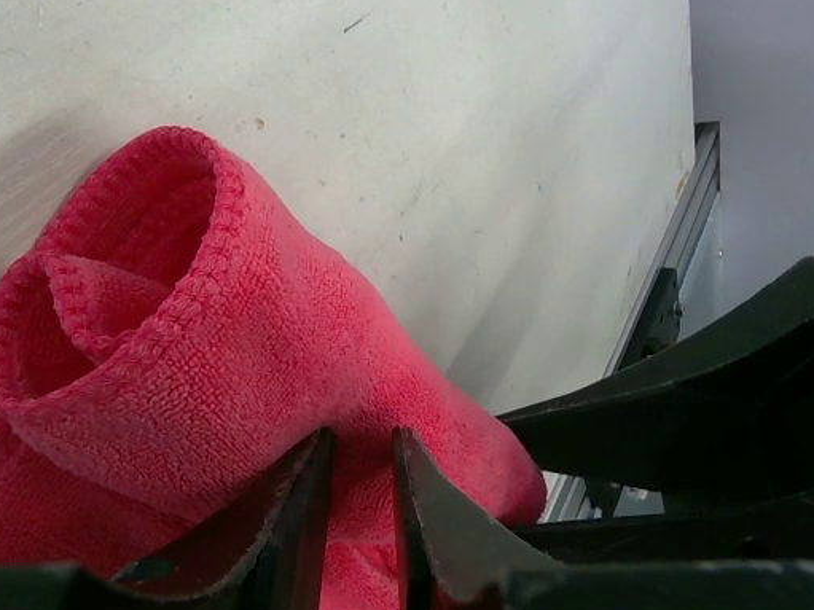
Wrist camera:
Check the distance from my fingertips to the pink towel at 174,333.
1. 0.019 metres
2. 0.061 metres
3. 0.034 metres
2
